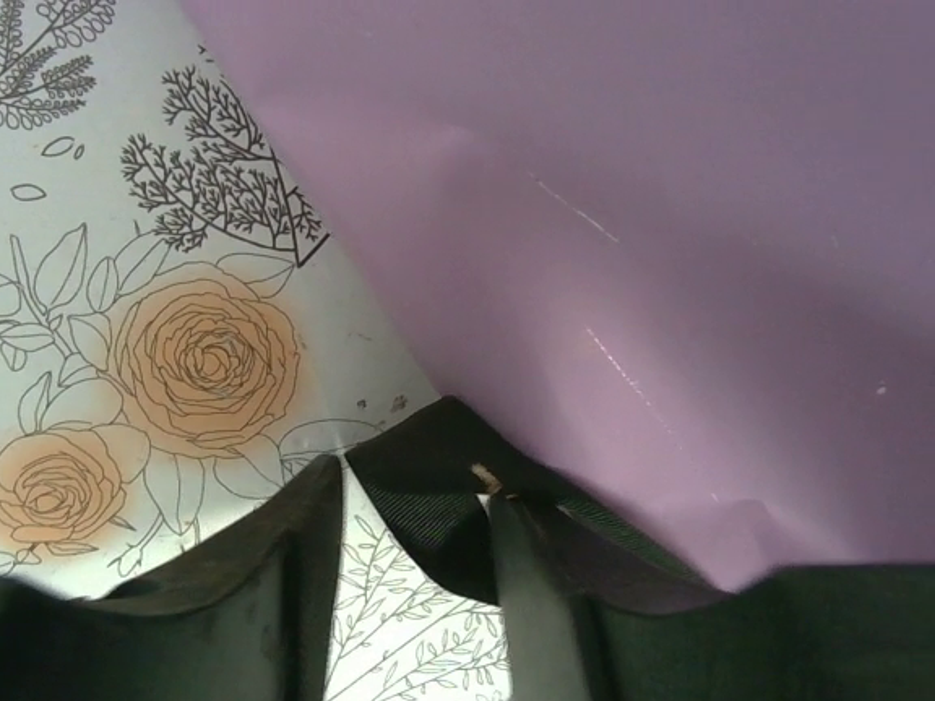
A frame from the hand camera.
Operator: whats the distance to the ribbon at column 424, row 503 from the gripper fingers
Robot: Approx. 0.9 centimeters.
